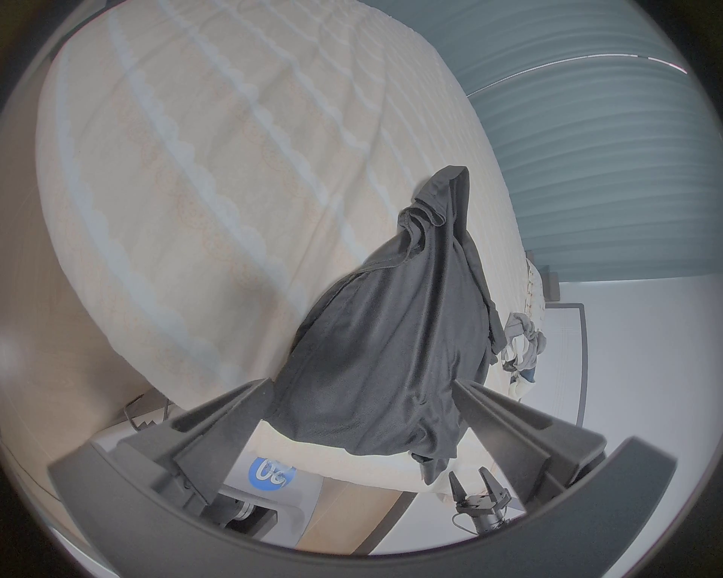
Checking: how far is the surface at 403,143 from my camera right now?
240 mm
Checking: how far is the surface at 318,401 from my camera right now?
144 mm
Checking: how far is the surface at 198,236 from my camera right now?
102 mm
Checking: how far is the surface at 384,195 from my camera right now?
208 mm
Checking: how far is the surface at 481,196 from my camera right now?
468 mm
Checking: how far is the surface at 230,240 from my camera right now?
115 mm
